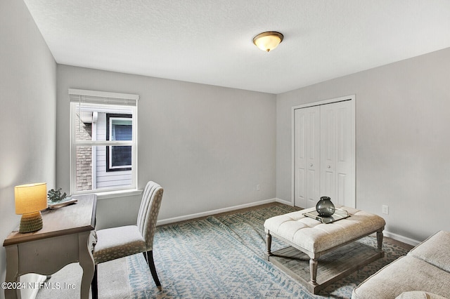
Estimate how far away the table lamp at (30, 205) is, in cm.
141.9
